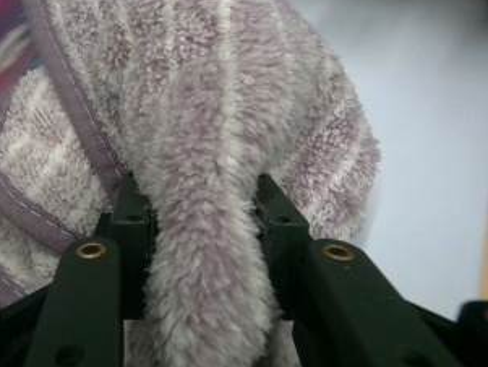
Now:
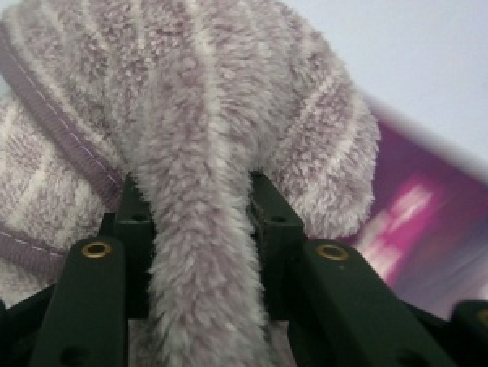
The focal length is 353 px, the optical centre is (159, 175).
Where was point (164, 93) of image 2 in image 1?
moved
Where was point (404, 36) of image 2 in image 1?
out of view
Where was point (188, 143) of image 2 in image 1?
moved
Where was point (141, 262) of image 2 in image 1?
moved
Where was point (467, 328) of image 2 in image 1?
on the gripper
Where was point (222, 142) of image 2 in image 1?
moved
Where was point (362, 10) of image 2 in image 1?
out of view
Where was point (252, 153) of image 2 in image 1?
moved
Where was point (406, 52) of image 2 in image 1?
out of view
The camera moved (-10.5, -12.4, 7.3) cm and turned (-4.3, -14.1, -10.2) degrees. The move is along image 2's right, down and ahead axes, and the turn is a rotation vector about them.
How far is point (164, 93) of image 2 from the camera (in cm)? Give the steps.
Match in image 1: it moved, so can't triangulate
Depth ≈ 9.0 cm
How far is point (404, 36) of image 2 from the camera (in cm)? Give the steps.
Match in image 1: out of view, so can't triangulate
Depth ≈ 15.5 cm
